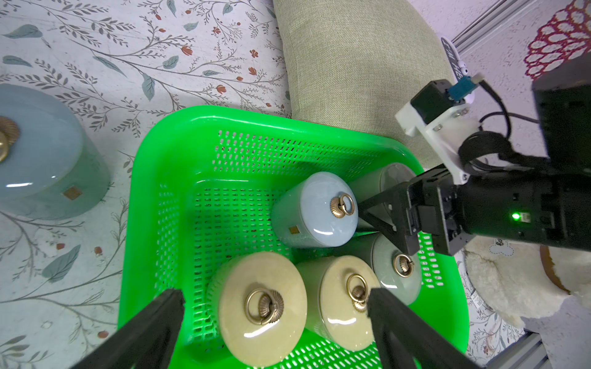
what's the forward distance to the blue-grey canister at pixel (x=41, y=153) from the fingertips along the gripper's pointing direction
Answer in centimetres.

7.1 cm

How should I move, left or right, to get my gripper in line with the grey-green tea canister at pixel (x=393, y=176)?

right

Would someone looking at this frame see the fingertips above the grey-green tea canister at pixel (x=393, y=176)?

no

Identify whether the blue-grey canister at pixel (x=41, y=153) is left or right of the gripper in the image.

left

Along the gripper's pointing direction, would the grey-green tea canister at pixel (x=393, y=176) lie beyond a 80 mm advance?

yes

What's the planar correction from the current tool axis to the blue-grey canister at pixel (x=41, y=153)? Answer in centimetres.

left 16.4 cm / up 4.1 cm

